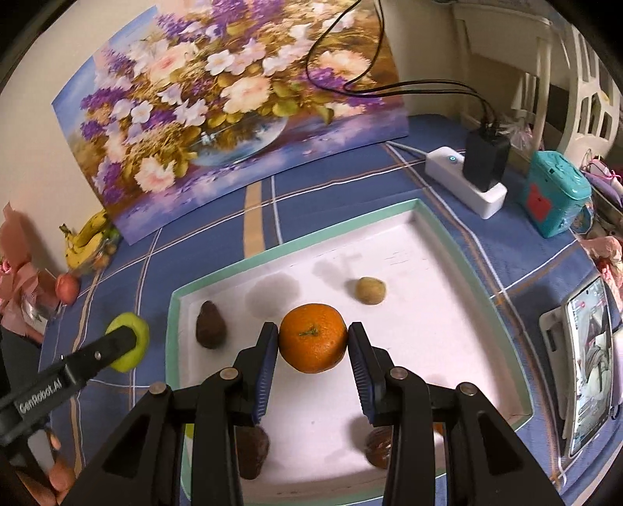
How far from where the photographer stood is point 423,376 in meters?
0.159

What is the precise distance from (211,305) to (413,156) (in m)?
0.342

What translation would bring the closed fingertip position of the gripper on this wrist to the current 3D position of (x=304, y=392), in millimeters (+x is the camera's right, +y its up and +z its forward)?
(-6, -66, 48)

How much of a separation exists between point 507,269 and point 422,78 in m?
0.406

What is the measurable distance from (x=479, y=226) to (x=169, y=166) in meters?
0.452

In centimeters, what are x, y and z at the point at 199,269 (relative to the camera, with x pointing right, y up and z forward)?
(-14.4, -0.3, 28.7)

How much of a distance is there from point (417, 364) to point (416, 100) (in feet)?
1.594

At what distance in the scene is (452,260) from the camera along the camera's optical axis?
0.190 meters

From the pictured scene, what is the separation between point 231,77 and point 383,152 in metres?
0.260

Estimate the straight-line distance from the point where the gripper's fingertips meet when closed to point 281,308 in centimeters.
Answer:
10.1

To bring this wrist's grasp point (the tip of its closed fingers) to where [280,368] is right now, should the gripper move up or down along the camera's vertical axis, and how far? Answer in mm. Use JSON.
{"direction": "down", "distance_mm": 51}

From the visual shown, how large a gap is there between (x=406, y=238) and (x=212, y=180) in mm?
308

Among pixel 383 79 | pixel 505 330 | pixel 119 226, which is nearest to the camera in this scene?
pixel 505 330

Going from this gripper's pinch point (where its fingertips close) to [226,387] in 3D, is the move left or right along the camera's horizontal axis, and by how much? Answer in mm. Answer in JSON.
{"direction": "left", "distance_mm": 28}

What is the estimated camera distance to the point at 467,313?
0.172 metres

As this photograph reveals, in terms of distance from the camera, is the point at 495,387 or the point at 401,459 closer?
the point at 401,459

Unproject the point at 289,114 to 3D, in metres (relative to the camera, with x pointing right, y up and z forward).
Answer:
(-0.031, 0.228, 0.304)

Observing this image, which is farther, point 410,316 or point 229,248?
point 229,248

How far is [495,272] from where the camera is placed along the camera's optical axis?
184 millimetres

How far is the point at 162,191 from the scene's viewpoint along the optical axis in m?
0.345

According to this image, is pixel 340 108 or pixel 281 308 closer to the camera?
pixel 281 308

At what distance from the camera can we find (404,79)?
1.073 ft

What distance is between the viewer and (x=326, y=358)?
11.0 centimetres

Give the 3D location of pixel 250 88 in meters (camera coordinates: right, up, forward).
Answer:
(-0.086, 0.260, 0.267)

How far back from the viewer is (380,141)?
346 mm

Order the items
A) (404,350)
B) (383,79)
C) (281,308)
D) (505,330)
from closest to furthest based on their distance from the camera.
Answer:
(505,330)
(404,350)
(281,308)
(383,79)

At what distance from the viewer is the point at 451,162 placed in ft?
0.806
